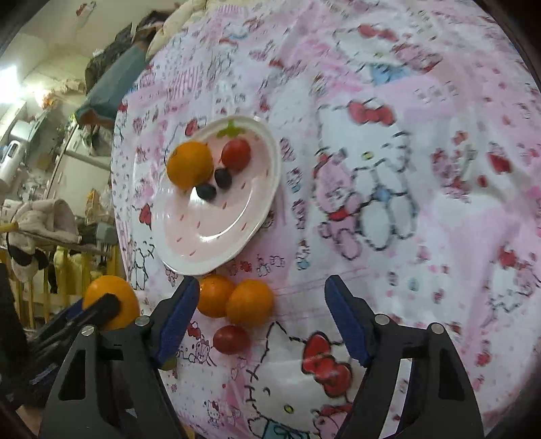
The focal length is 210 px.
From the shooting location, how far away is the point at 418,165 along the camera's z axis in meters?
0.126

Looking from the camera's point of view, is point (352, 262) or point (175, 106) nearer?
point (352, 262)

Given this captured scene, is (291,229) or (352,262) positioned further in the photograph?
(291,229)

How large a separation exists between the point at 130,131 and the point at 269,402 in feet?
1.818

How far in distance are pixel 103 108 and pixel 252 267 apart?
1.755 feet

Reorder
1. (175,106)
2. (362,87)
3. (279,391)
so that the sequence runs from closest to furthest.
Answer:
(279,391)
(362,87)
(175,106)

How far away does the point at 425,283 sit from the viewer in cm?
10.8

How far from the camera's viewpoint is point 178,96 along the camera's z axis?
35.1 centimetres

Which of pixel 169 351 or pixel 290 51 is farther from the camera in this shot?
pixel 290 51

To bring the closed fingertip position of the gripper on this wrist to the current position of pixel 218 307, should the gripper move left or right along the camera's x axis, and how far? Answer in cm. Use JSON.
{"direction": "left", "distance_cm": 4.0}

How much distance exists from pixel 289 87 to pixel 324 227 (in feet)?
0.612

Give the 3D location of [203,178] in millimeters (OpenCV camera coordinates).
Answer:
(-72, -57, 245)

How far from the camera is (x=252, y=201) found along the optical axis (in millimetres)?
212

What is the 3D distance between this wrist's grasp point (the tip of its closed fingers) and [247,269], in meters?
0.069

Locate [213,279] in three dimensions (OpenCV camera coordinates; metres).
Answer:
(-0.045, 0.051, 0.184)

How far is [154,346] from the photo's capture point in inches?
2.44

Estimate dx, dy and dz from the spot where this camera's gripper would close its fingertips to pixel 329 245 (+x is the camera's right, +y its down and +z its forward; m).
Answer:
(0.049, -0.021, 0.020)

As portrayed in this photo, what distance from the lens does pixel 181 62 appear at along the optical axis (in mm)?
387

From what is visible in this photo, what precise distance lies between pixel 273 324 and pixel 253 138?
0.194 m

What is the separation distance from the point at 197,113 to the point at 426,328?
0.402m

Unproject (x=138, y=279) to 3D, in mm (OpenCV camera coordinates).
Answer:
(-185, 83, 267)

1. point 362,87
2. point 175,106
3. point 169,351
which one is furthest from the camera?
point 175,106

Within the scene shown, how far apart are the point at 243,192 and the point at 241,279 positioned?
92 millimetres

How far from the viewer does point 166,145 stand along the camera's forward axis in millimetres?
324

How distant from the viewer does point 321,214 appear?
153 millimetres

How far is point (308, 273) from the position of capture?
0.513 ft

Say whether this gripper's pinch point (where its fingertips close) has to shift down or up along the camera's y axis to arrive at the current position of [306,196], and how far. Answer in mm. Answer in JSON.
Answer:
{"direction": "up", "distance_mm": 61}
